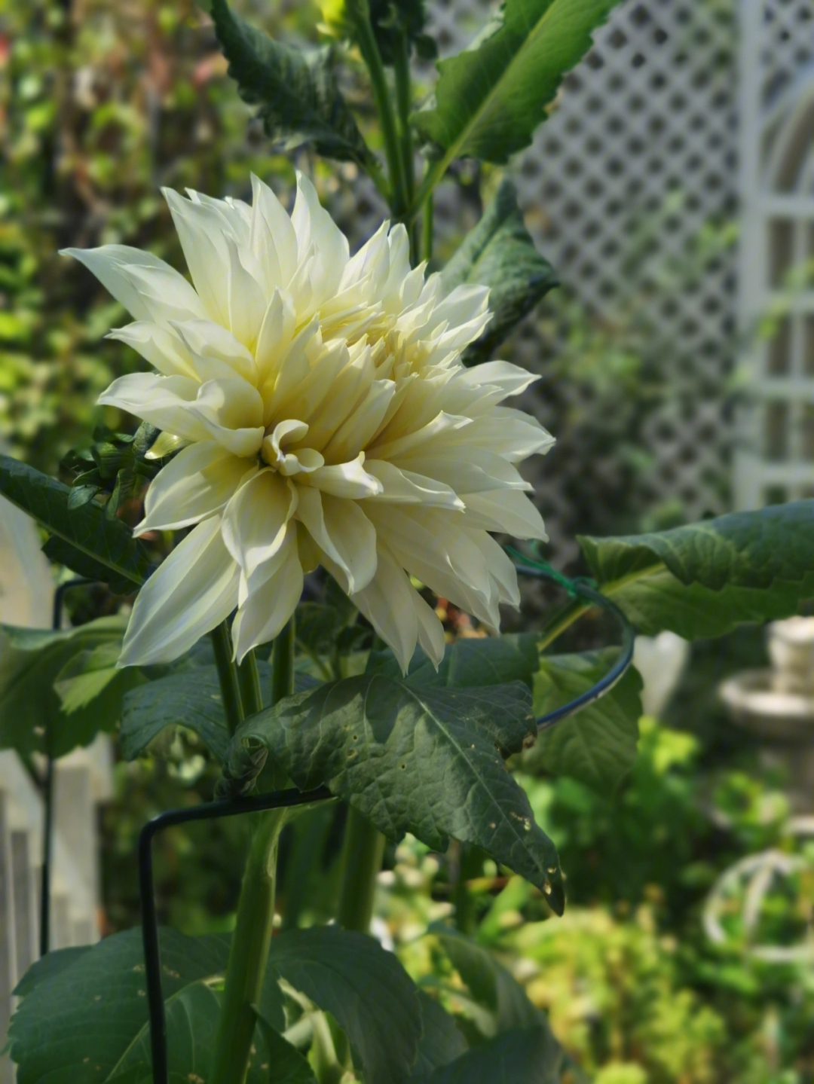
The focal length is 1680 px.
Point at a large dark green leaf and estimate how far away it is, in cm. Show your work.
Pixel: (415, 761)
Edges: (262, 712), (555, 852)
Size in pixels = √((555 - 262)² + (852 - 712)²) = 325 px
Physical size ≈ 11.6 cm
Distance = focal length × physical size / size in pixels = 1680 × 11.6 / 325 = 60.0 cm
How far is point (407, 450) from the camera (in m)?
0.621
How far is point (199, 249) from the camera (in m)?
0.618
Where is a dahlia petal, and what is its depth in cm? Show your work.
Pixel: (182, 599)
Edges: (135, 664), (219, 516)
Size in pixels = √((219 - 135)² + (664 - 516)²) = 170 px
Physical size ≈ 6.1 cm
Distance = focal length × physical size / size in pixels = 1680 × 6.1 / 170 = 60.3 cm
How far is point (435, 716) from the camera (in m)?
0.608
